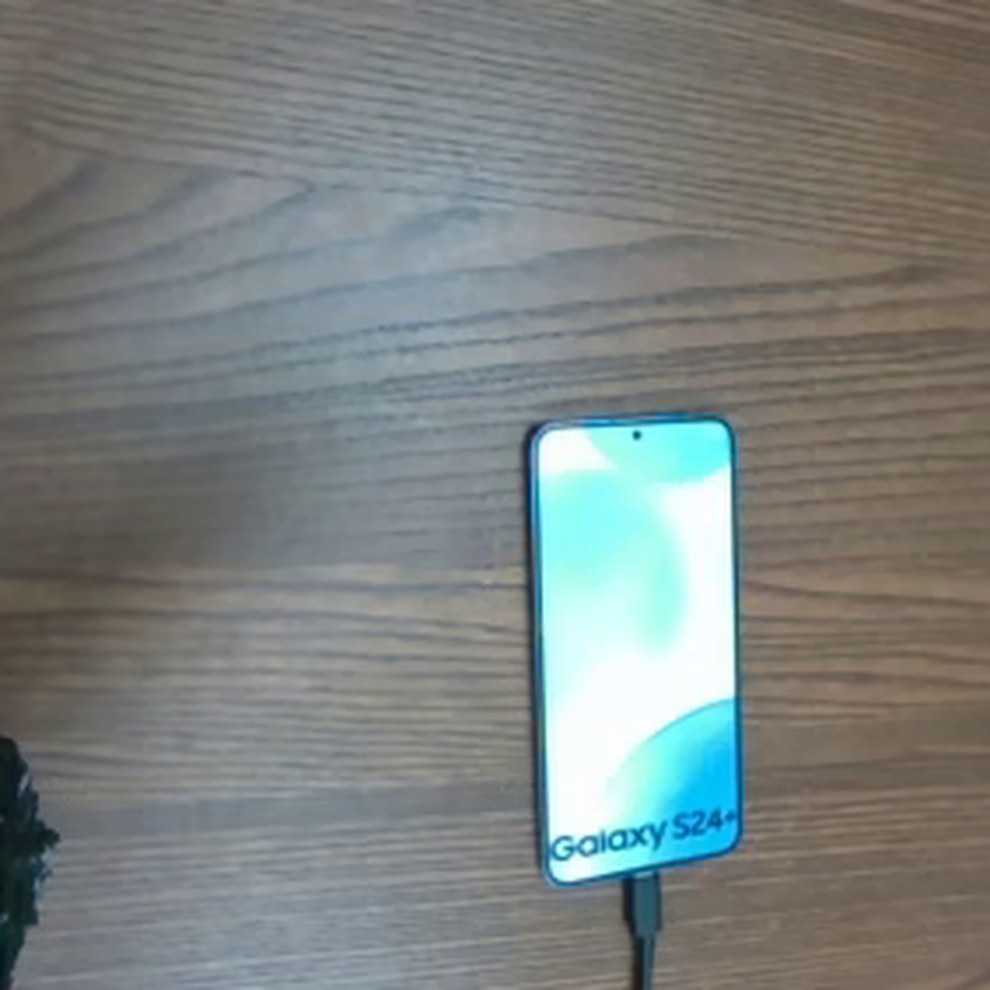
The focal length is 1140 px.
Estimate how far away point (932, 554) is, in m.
0.448
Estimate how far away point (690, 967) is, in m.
0.414
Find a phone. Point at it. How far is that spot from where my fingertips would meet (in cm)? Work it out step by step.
Where the fingertips would meet: at (581, 803), depth ≈ 9.5 cm
Phone: at (634, 491), depth ≈ 39.1 cm
Ahead = object depth − fingertip depth = 39.1 − 9.5 = 29.6 cm
Right of the fingertips ≈ 1.5 cm
Down from the fingertips ≈ -0.3 cm
Straight-line distance = √(ahead² + right² + down²) = √(29.6² + 1.5² + (-0.3)²) = 29.6 cm
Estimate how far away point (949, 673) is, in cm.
45.3
